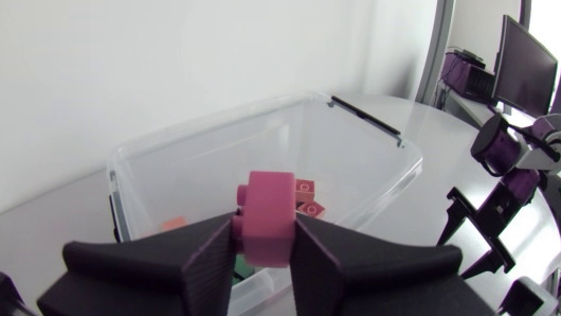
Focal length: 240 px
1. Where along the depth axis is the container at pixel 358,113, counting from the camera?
About 282 millimeters.
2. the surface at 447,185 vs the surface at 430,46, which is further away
The surface at 430,46.
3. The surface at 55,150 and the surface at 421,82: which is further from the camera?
The surface at 421,82.
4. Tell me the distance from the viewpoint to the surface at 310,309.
About 68 millimeters.
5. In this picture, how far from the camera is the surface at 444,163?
About 524 millimeters.
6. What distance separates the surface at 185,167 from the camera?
About 253 millimeters.
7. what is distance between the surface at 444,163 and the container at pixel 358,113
About 418 millimeters.
